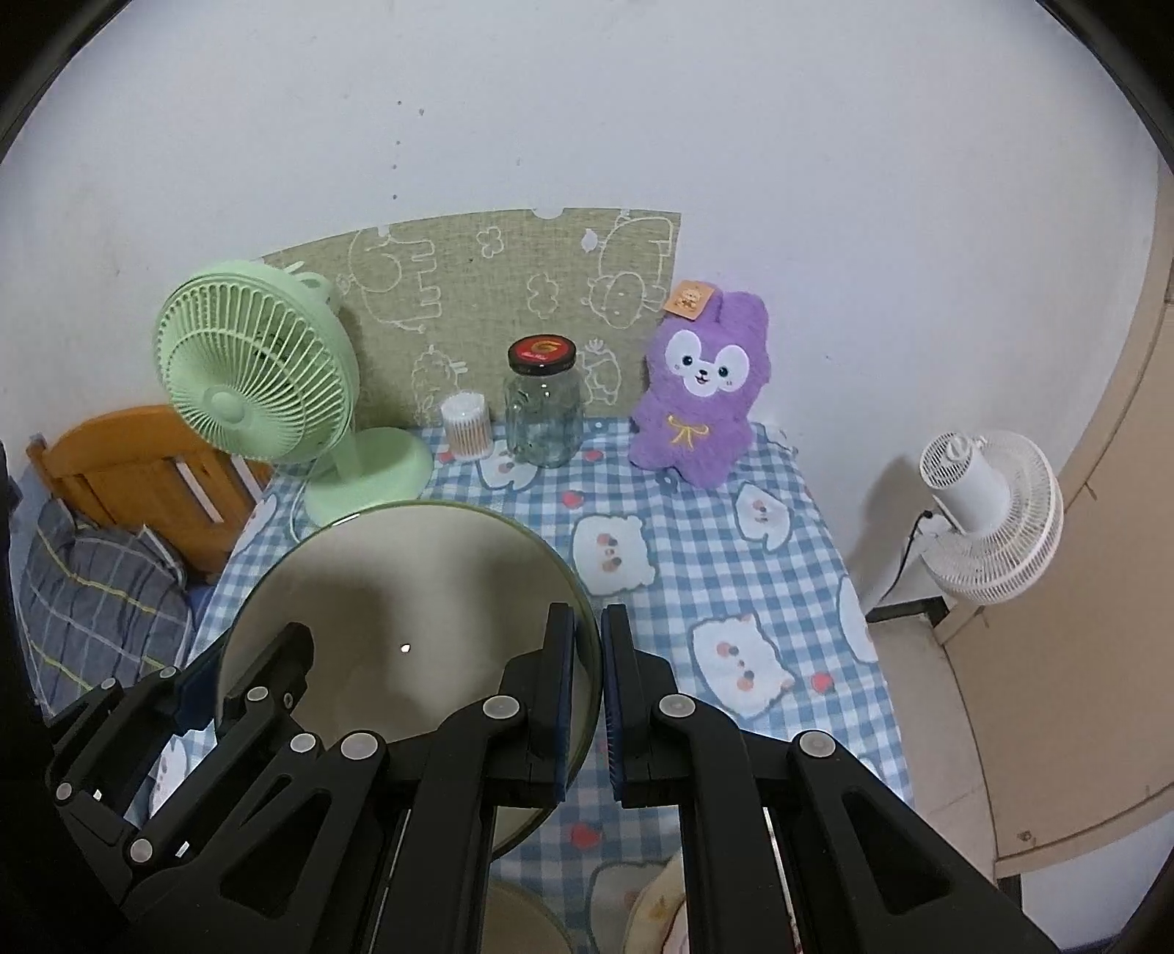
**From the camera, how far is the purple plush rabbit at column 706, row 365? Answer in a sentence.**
In this image, the depth of the purple plush rabbit at column 706, row 365 is roughly 44.4cm.

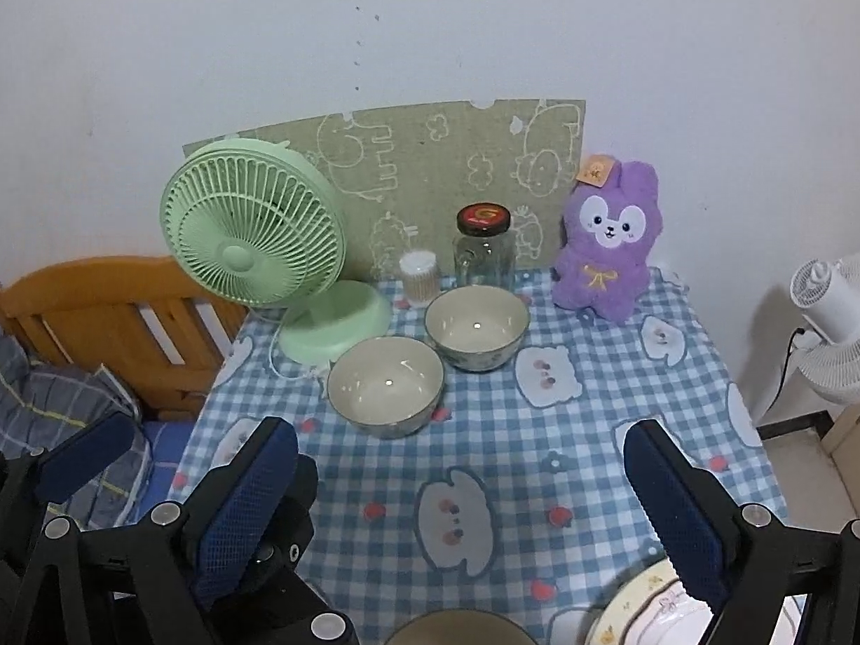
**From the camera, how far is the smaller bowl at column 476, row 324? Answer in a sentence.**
In this image, the depth of the smaller bowl at column 476, row 324 is roughly 55.9cm.

